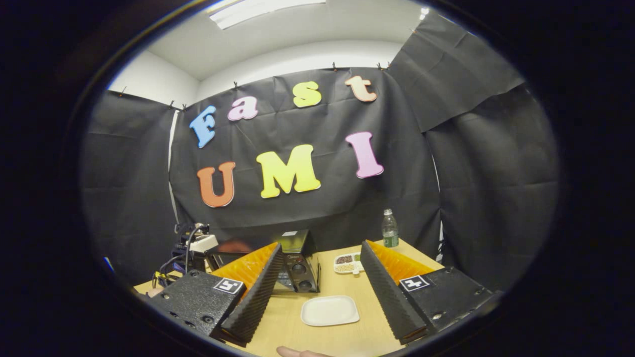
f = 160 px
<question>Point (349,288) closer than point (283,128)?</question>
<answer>yes</answer>
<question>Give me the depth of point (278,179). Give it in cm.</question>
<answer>91.5 cm</answer>
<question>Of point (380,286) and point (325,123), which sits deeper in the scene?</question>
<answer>point (325,123)</answer>
